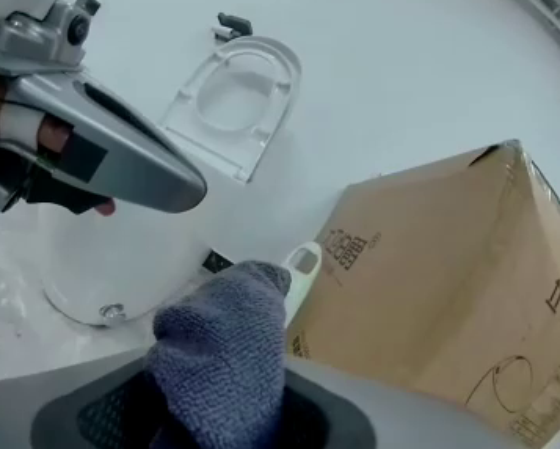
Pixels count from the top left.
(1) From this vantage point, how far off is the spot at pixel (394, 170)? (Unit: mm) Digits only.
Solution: 1009
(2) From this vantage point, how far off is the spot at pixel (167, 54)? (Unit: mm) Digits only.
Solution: 936
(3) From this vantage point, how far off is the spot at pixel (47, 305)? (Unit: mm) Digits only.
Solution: 320
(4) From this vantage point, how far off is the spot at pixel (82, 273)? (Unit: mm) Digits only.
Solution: 311
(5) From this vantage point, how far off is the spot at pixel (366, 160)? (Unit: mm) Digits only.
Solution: 1006
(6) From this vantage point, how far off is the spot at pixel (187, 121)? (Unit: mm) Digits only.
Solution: 691
